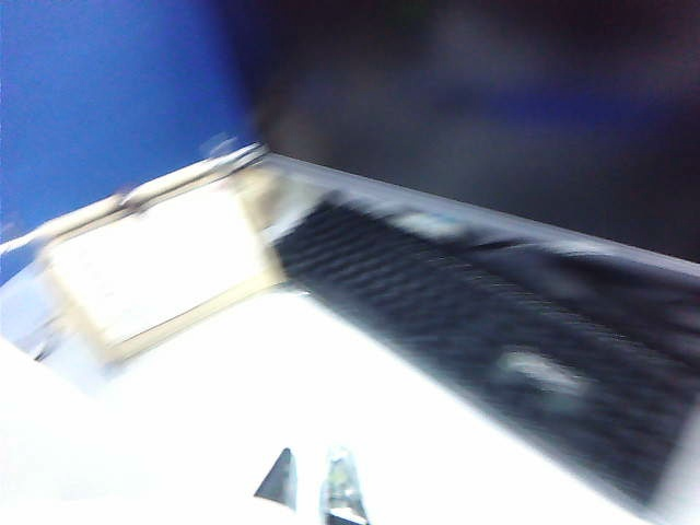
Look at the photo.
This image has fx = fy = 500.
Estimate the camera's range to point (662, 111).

The camera is 27.8 cm from point (662, 111).

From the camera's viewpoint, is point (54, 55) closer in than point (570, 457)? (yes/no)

No

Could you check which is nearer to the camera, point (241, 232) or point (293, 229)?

It's point (241, 232).

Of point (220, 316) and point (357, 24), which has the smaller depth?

Point (357, 24), it seems.

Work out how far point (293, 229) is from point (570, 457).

roughly 37.5 cm

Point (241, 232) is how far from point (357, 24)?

Somewhere around 24.7 cm.

